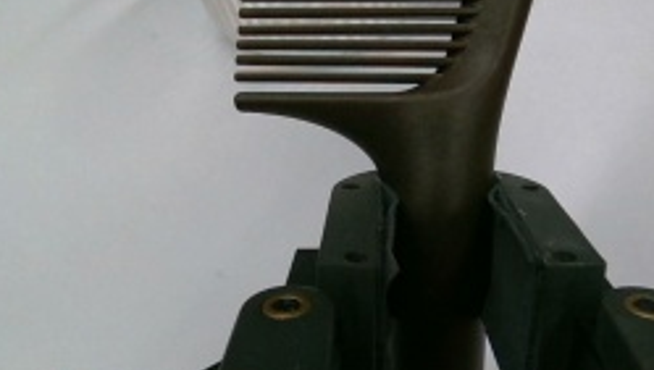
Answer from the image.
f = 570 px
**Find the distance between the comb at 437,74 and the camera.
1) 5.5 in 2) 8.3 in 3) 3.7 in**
3)

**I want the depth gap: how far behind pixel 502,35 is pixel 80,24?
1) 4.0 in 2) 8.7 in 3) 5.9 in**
2)

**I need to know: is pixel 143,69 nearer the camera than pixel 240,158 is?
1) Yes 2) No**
2)

